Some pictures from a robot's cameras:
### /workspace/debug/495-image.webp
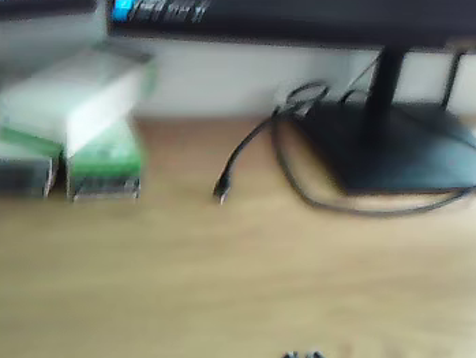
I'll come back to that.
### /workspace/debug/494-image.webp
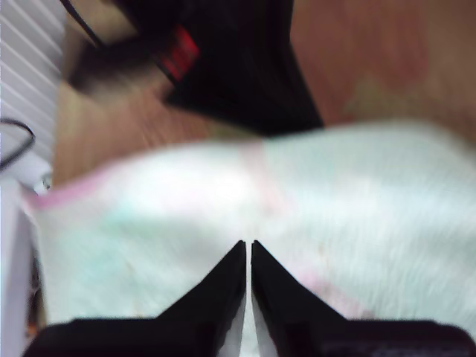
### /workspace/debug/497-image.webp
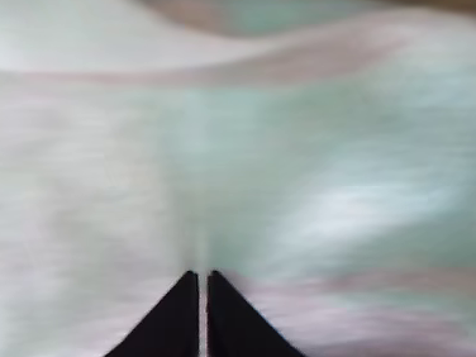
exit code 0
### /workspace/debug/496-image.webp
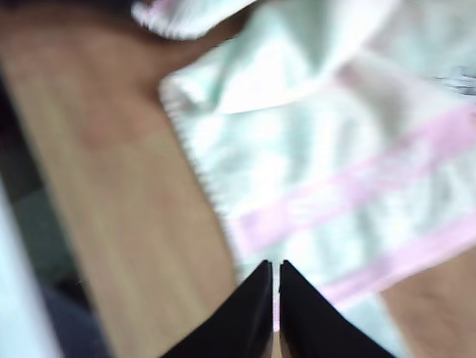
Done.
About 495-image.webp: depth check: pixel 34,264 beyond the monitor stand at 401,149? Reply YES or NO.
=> NO
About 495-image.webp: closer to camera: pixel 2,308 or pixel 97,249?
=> Pixel 2,308
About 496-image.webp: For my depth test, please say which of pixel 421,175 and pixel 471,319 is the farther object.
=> Pixel 421,175
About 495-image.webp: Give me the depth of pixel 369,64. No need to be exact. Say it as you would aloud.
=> Twenty-five inches
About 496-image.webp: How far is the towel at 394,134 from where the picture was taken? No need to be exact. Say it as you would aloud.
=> Ten inches
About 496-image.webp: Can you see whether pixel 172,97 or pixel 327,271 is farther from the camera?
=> Pixel 172,97
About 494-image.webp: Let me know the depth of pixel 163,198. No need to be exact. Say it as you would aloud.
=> Nine inches
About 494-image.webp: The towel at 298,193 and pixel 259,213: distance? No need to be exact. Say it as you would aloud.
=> One inch
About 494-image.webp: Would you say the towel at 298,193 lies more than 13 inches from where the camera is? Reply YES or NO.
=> NO
